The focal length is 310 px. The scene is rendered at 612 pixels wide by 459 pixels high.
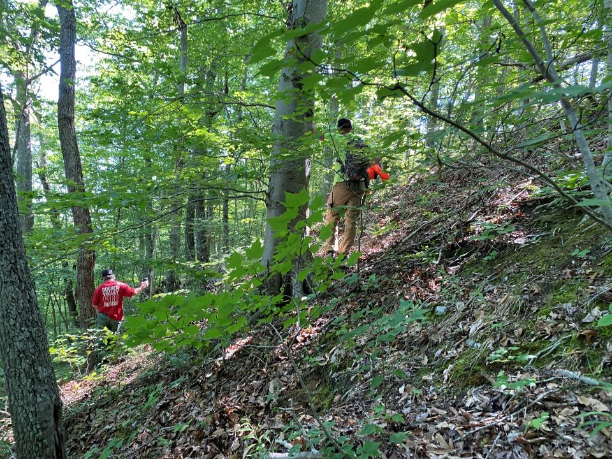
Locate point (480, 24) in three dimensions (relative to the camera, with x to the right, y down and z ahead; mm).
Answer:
(2574, -3015, 4625)

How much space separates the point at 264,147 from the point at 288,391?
2.67m

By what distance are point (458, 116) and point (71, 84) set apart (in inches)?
344

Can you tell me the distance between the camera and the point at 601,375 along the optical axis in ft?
6.10

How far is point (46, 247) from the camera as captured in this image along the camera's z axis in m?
3.63

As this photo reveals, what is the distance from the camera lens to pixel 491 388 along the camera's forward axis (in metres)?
2.19

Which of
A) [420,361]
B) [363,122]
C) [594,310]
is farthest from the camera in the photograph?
[363,122]

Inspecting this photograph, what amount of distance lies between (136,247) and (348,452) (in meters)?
20.3

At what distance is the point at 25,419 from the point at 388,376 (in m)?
4.09

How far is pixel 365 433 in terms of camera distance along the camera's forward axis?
5.60 ft

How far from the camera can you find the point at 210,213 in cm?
1570

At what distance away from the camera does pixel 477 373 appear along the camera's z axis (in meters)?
2.34

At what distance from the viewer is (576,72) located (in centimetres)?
256

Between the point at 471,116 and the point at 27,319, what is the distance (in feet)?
16.3

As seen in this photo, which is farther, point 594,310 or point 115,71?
point 115,71

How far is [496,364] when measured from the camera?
2.33m

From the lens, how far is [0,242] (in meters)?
3.39

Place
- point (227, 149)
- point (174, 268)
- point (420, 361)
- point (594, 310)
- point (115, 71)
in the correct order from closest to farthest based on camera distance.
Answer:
1. point (594, 310)
2. point (420, 361)
3. point (174, 268)
4. point (227, 149)
5. point (115, 71)

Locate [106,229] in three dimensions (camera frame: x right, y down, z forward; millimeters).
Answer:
(-2277, 4, 3582)

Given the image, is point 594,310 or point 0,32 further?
point 0,32

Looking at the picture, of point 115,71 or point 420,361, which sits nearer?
point 420,361

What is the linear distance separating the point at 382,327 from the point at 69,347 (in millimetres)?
7708

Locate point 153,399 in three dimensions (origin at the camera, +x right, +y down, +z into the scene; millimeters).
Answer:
(-2106, 2353, 4355)
